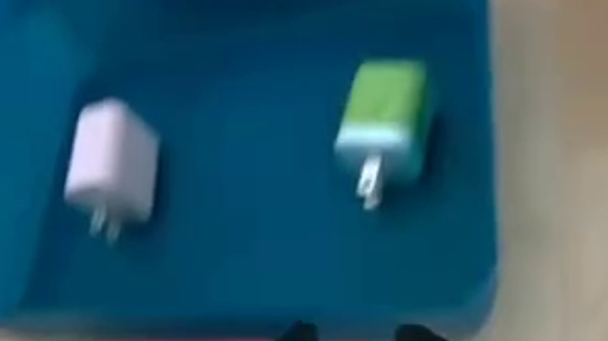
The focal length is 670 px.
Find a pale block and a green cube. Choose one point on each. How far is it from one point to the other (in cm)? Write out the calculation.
Pale block: pixel (110, 164), depth ≈ 30.5 cm
Green cube: pixel (385, 106), depth ≈ 27.0 cm
Difference across the image ≈ 12.1 cm
Depth difference = 30.5 − 27.0 = 3.5 cm
Total distance = √(difference across the image² + depth difference²) = √(12.1² + 3.5²) = 12.6 cm
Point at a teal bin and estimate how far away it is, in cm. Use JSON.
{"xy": [228, 23], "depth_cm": 35.5}
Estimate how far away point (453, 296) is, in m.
0.263
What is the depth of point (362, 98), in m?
0.276
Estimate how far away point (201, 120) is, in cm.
35.0
